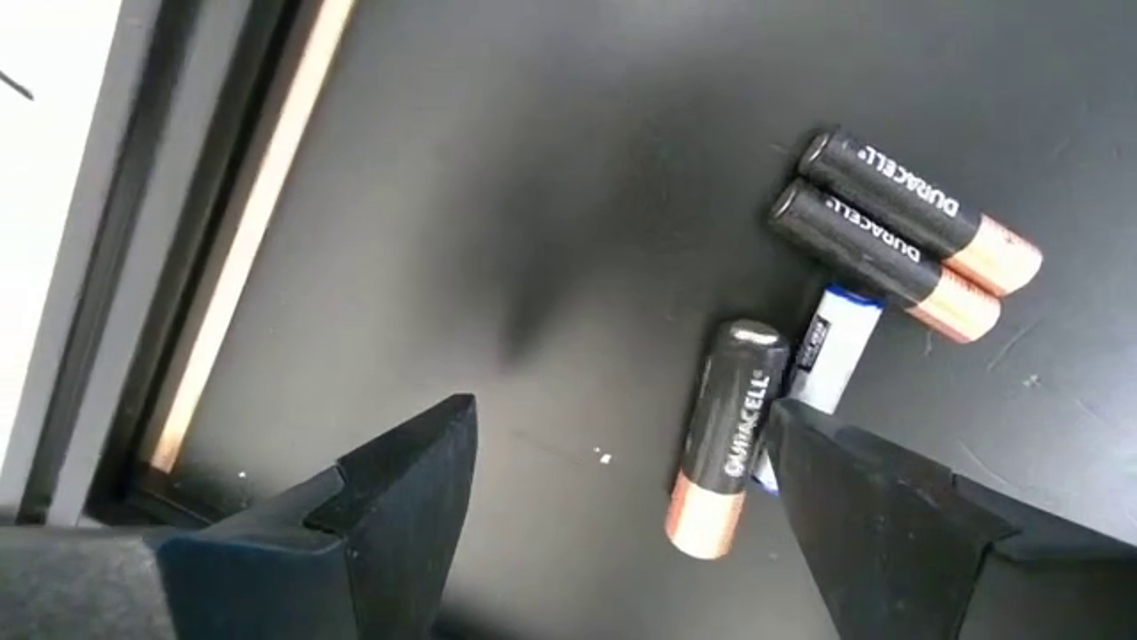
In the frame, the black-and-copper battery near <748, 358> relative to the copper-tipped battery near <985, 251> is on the left.
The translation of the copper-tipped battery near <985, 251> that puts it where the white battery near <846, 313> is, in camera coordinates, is 0.019 m to the left, 0.010 m down and 0.009 m forward.
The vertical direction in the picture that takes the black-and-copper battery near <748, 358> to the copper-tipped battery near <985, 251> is up.
